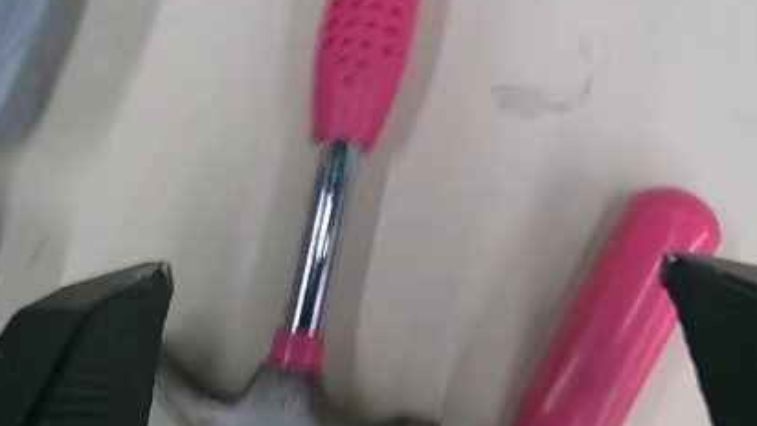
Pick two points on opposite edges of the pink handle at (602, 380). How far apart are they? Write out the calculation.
True size ~ 1.9 cm
Edge pixels: (547, 350), (634, 397)
Apparent size = sqrt((634 - 547)**2 + (397 - 350)**2) = 99 px
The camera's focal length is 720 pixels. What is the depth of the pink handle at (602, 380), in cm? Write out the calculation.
Depth = focal length * true size / apparent size = 720 * 1.9 / 99 = 13.8 cm
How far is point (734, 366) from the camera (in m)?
0.085
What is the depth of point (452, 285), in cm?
16.3
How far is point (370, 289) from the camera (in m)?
0.164
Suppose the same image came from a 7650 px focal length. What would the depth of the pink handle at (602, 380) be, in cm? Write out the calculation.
Depth = focal length * true size / apparent size = 7650 * 1.9 / 99 = 146.8 cm
